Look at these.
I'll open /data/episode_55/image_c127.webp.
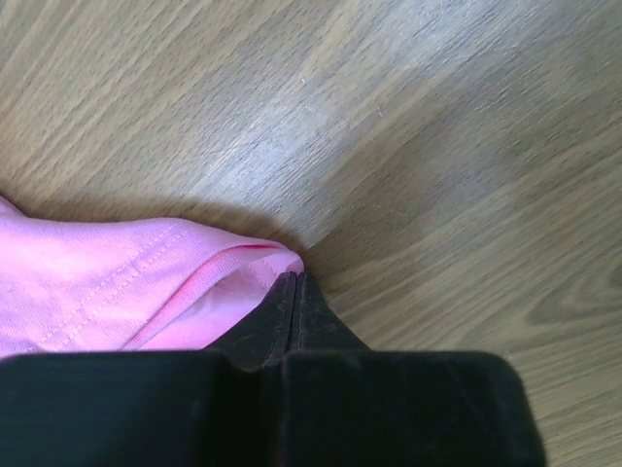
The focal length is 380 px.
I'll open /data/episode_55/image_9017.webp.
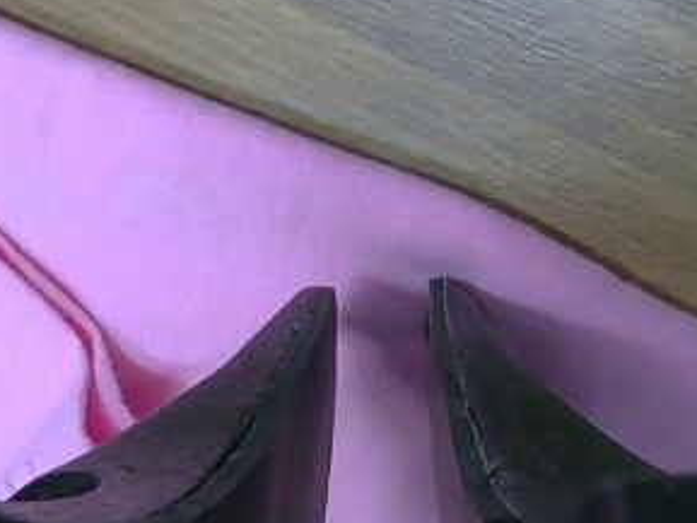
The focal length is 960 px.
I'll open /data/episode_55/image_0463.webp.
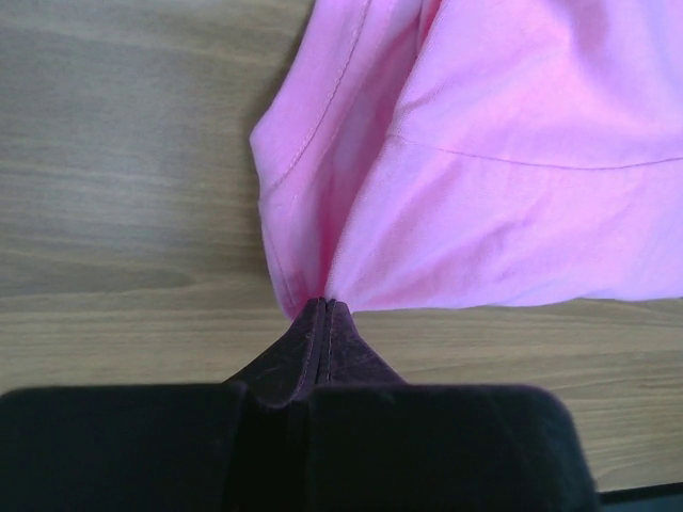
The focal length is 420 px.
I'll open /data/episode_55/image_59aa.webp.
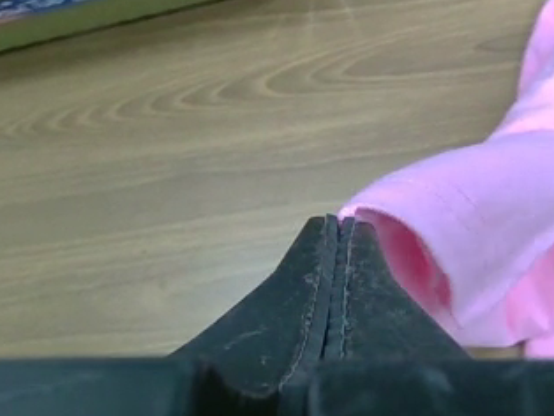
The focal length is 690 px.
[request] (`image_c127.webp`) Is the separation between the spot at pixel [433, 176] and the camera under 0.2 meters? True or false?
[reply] True
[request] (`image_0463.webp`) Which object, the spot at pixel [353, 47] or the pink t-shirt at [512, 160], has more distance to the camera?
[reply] The pink t-shirt at [512, 160], I'd say.
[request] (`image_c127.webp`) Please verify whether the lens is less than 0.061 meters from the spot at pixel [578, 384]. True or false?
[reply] False
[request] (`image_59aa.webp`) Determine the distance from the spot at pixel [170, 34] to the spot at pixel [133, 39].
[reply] ~0.029 meters
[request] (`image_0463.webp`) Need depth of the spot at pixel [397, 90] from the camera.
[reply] It's 0.141 meters away.
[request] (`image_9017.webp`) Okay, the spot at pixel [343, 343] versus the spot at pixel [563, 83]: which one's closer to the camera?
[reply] Should be the spot at pixel [563, 83].
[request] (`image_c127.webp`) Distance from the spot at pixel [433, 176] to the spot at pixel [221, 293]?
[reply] 0.088 meters or so.
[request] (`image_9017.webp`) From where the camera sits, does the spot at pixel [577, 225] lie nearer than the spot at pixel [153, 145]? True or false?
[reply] True
